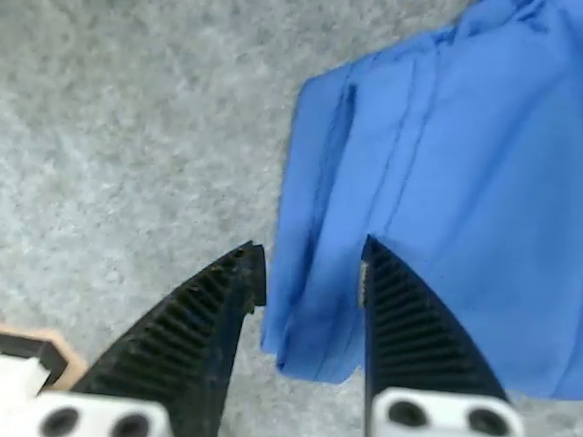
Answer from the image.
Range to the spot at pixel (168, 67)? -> 12.2 cm.
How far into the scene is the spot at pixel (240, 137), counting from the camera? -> 13.1 cm.
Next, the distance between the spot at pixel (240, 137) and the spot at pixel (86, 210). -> 5.7 cm.
